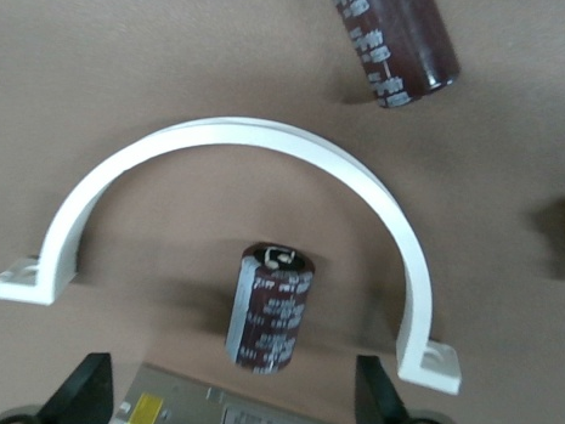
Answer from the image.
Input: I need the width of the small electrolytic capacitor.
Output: 28 mm
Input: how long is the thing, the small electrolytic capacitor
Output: 53 mm
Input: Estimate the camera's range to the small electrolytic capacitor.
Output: 183 mm
